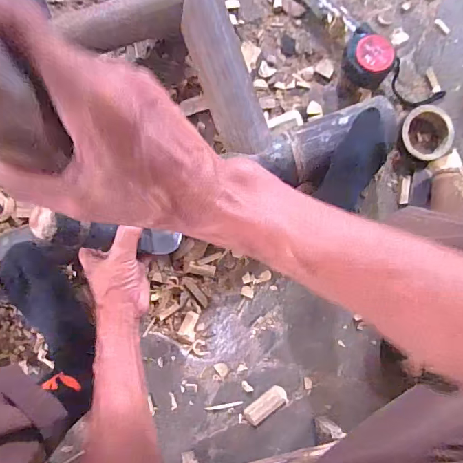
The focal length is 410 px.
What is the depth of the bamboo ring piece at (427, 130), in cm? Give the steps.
Edges: (427, 104), (427, 163)
Actual size ≈ 9.2 cm
Apparent size = 163 - 104 = 59 px
Distance from the camera = focal length · actual size / apparent size = 410 · 9.2 / 59 = 63.9 cm
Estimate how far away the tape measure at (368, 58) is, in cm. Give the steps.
Edges: (383, 36), (352, 84)
Actual size ≈ 8.6 cm
Apparent size = √((383 - 352)² + (84 - 36)²) = 57 px
Distance from the camera = focal length · actual size / apparent size = 410 · 8.6 / 57 = 61.9 cm
